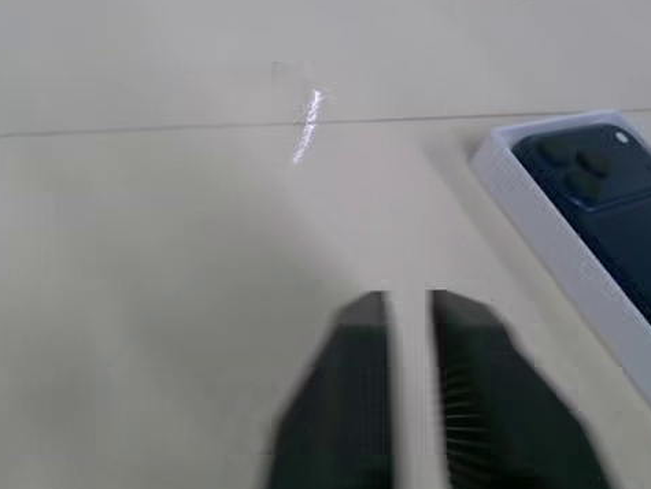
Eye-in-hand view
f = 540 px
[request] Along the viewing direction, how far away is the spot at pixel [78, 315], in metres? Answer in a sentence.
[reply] The range from the camera to the spot at pixel [78, 315] is 0.148 metres.
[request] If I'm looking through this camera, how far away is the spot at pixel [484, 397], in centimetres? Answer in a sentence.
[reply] The estimated depth of the spot at pixel [484, 397] from the camera is 6.6 centimetres.
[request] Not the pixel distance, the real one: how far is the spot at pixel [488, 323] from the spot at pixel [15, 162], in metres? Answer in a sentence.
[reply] The estimated distance from the spot at pixel [15, 162] to the spot at pixel [488, 323] is 0.158 metres.
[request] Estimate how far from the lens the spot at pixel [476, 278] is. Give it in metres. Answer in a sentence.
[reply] Looking through the camera, the spot at pixel [476, 278] is about 0.196 metres away.
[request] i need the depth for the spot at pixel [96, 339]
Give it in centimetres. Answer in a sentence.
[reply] The distance between the lens and the spot at pixel [96, 339] is 14.4 centimetres.
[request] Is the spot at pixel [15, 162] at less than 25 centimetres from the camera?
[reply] Yes.
